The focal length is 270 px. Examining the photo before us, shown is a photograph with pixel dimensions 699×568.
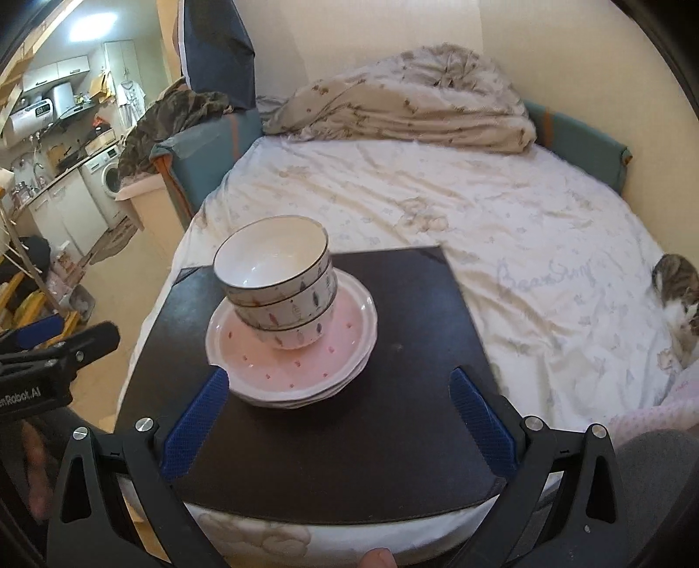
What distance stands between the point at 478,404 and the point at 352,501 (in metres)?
0.190

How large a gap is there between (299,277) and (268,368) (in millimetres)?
125

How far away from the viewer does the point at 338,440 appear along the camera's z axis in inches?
9.34

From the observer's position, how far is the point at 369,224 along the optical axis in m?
0.510

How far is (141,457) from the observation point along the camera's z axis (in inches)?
1.87

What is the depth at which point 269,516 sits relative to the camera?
0.591 feet

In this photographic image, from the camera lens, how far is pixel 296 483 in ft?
0.678

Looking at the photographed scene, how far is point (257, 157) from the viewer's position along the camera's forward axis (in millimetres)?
908

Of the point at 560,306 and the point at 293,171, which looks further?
the point at 293,171

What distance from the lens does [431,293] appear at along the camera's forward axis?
365 mm

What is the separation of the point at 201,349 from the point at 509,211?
636 mm

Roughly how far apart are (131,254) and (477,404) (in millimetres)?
2138

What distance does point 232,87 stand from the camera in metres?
0.819

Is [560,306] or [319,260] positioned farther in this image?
[560,306]

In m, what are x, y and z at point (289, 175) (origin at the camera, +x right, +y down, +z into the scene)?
(-0.139, -0.326, 0.706)

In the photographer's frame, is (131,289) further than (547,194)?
Yes

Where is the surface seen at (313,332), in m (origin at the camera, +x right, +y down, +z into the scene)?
(-0.025, 0.041, 0.264)

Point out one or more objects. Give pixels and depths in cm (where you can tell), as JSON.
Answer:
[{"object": "black board", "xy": [393, 437], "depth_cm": 23.3}, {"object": "cat", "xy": [677, 297]}]
